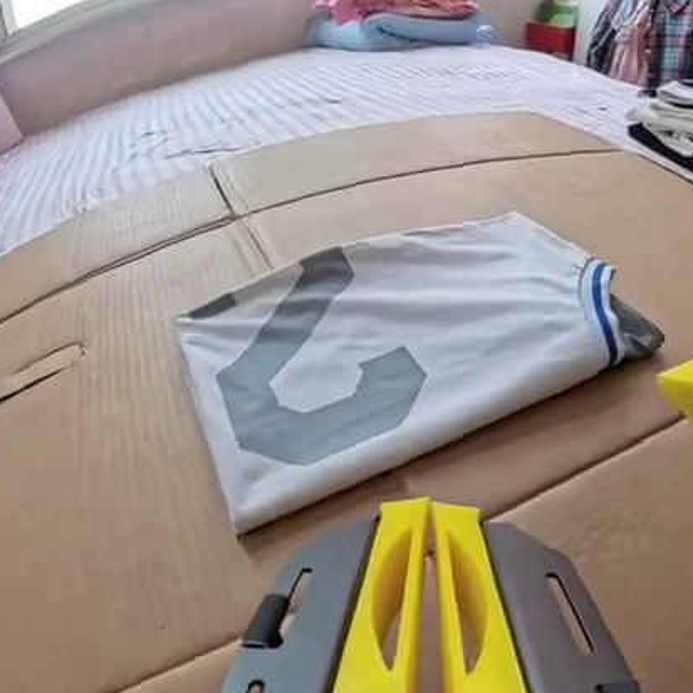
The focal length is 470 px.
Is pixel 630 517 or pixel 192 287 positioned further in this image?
pixel 192 287

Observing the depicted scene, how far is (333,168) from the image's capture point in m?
0.702

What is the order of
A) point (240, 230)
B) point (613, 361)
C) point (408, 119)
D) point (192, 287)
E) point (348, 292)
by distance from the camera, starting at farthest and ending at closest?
point (408, 119), point (240, 230), point (192, 287), point (348, 292), point (613, 361)

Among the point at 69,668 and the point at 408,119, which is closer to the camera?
the point at 69,668

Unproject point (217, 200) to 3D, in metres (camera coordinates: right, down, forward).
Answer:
(-0.181, -0.211, 0.666)

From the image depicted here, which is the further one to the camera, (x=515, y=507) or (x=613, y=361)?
(x=613, y=361)

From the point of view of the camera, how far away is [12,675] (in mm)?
208

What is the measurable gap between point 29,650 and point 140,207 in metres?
0.638

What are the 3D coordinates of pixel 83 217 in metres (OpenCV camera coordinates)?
(-0.433, -0.239, 0.741)

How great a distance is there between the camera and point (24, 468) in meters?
0.339

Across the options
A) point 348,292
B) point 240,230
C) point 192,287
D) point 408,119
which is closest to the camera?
point 348,292

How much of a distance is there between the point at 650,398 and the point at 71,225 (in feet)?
2.727

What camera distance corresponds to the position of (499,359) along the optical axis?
1.047 feet

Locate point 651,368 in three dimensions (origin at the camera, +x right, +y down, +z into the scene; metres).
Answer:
(0.239, 0.003, 0.328)

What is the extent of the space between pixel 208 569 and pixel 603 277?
0.364 metres

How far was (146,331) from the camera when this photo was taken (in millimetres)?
446

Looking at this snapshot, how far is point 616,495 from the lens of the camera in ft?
0.813

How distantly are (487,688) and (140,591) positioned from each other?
0.252 m

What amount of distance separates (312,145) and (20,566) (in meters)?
0.739

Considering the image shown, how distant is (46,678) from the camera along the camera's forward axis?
0.205 meters

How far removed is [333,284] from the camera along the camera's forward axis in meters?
0.398

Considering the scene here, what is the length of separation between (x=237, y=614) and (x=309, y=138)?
79.6cm

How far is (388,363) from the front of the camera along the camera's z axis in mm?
336
